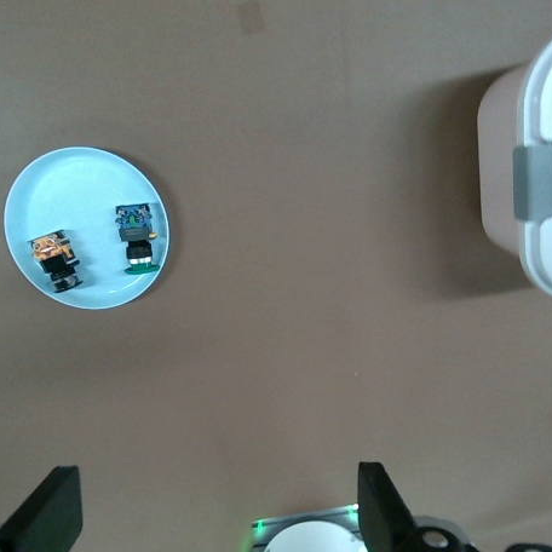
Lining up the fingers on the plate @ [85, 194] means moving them 18 centimetres left and 14 centimetres up.
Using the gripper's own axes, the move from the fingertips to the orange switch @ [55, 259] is 21 centimetres left, 7 centimetres up and 37 centimetres forward.
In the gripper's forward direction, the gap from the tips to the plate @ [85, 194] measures 38 centimetres.
